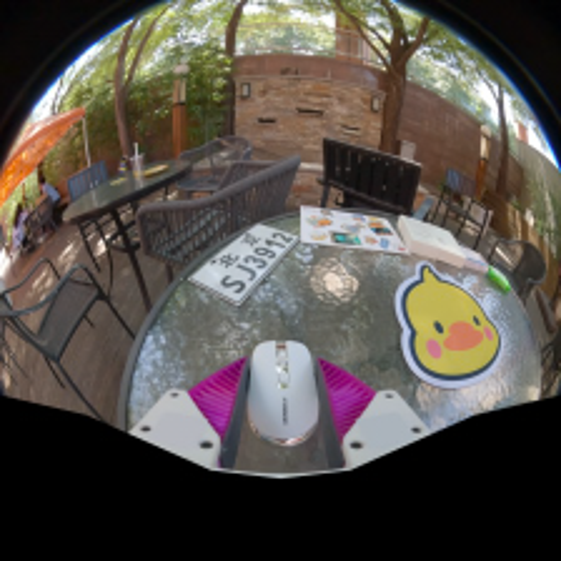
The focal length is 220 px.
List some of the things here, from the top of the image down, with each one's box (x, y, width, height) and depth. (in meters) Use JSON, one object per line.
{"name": "gray wicker chair", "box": [178, 135, 75, 63], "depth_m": 1.857}
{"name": "black slatted chair", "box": [318, 138, 103, 77], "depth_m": 0.839}
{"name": "gray wicker chair", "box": [135, 155, 166, 120], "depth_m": 0.550}
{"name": "sticker sheet", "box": [301, 205, 107, 50], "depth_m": 0.406}
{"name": "white box", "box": [398, 215, 68, 53], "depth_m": 0.360}
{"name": "sticker sheet", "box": [188, 225, 110, 81], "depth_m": 0.299}
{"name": "yellow duck mouse pad", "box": [396, 263, 105, 125], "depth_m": 0.219}

